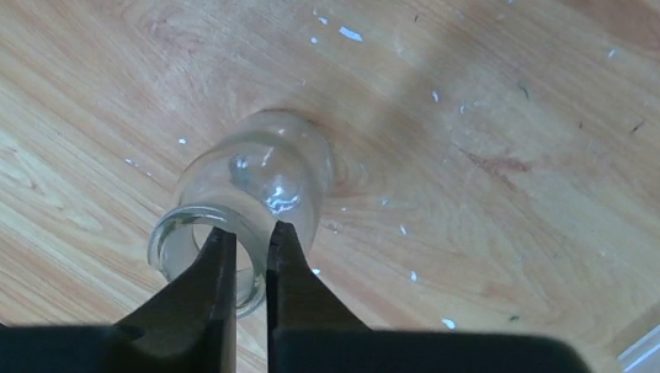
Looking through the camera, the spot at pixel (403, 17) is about 0.187 metres away.
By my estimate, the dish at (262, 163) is 0.178 metres from the camera.
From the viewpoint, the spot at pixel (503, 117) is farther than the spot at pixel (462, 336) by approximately 0.161 metres.
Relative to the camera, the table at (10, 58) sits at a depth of 0.203 metres.
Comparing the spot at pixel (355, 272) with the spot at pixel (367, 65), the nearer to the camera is the spot at pixel (367, 65).
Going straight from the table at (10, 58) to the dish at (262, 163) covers 0.119 metres.
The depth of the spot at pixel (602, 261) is 0.214 metres.
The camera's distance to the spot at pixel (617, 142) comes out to 0.197 metres.
